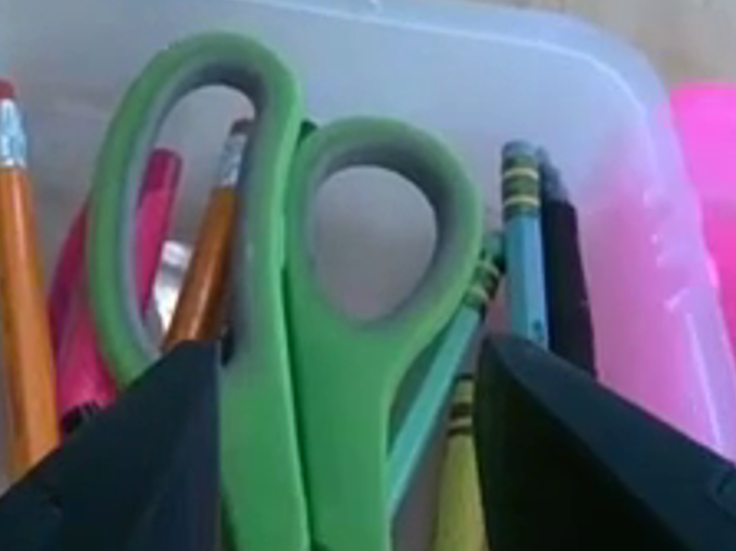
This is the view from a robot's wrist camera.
(1) How much extra depth does the surface at (298, 24) have over the surface at (193, 430)? Roughly is fine.
Solution: Looks like 13 cm.
(2) Say the depth of the surface at (704, 44). Roughly is fine.
Solution: That's 29 cm.
(3) Give me the range from the camera to the surface at (417, 513). Roughly is fine.
Solution: Close to 19 cm.
